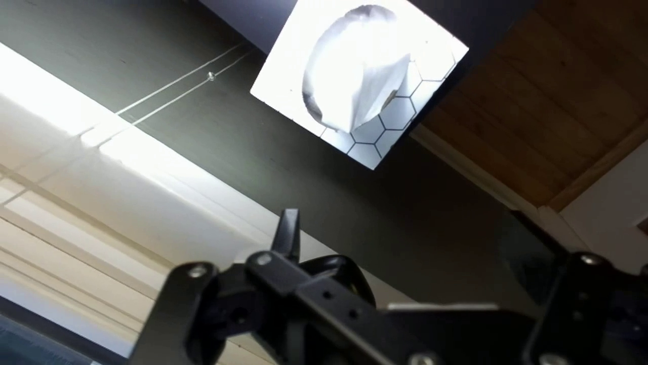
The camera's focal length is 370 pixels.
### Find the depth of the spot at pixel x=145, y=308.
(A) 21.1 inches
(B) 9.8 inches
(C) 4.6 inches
(B)

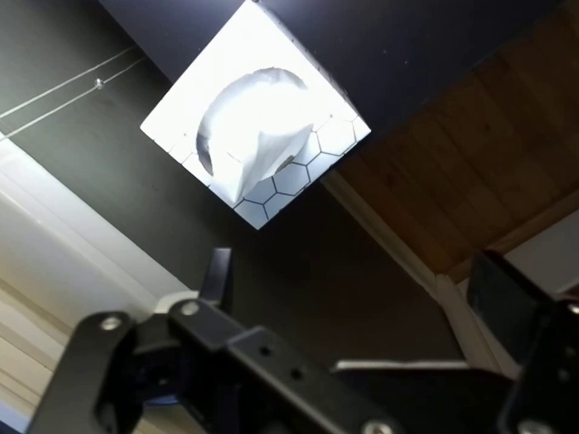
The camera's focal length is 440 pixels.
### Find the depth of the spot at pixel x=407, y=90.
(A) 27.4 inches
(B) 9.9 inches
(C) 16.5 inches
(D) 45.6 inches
(C)

